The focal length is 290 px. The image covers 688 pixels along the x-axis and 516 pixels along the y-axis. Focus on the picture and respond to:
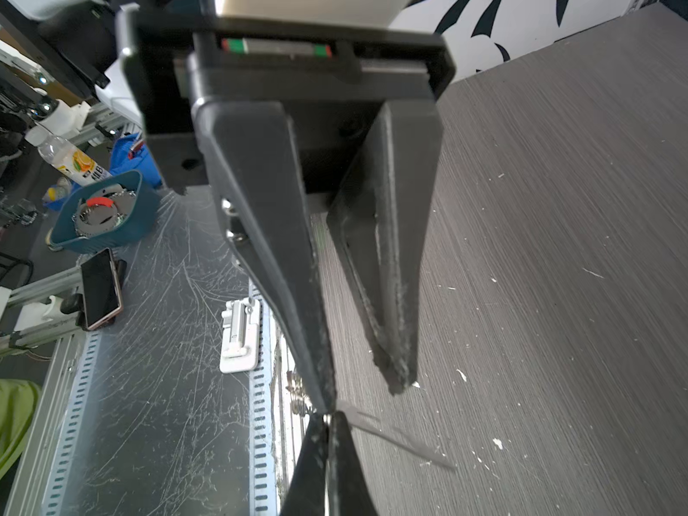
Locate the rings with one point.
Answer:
(297, 392)

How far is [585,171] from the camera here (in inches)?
18.23

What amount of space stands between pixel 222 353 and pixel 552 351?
45.8 cm

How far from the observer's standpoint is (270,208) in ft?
0.240

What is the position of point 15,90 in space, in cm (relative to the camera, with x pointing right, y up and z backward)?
(-98.2, 47.1, -80.6)

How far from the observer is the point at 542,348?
0.375 m

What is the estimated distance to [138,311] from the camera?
55.0cm

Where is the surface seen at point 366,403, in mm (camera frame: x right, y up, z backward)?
(28, -186, -393)

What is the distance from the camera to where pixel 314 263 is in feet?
0.256

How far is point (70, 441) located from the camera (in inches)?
18.33

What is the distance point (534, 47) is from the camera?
660 millimetres

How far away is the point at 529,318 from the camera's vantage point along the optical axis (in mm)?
393

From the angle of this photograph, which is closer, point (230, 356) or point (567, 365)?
point (567, 365)

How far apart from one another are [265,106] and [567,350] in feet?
1.442

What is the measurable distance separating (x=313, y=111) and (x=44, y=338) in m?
0.823

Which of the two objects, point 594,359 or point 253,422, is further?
point 253,422

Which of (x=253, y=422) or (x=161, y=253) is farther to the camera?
(x=161, y=253)

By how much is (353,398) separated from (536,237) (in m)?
0.341
